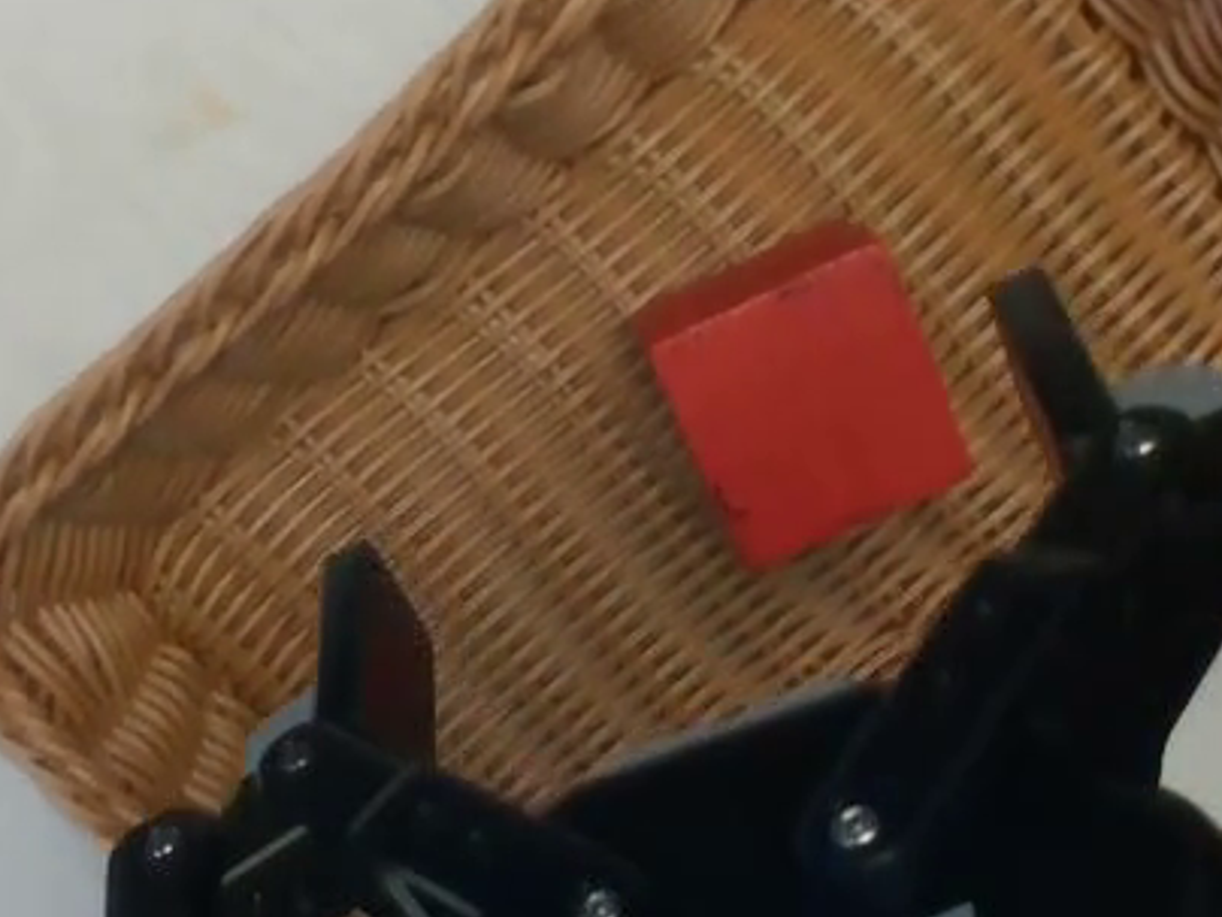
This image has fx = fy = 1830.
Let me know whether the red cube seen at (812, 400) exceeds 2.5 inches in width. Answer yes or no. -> no
